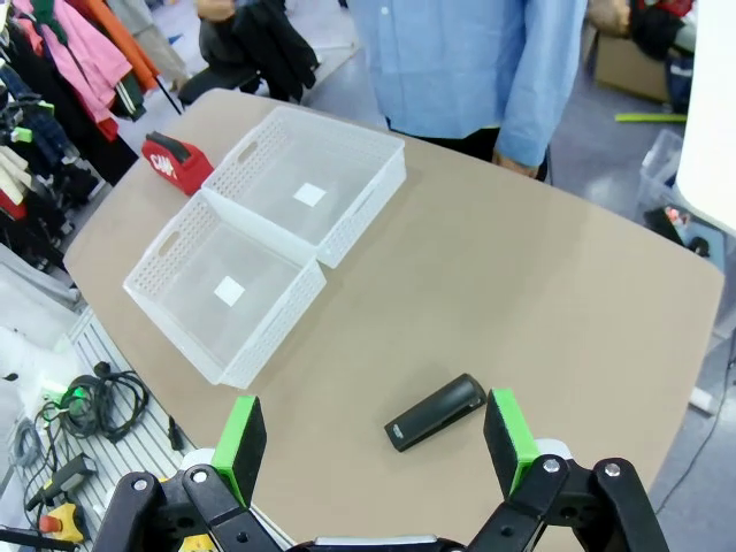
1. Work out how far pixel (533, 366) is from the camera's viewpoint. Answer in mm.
467mm
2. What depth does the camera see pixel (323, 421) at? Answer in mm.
504mm
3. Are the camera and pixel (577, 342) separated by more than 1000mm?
nope
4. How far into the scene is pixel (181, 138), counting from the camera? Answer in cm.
91.0cm
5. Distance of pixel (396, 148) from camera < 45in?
yep
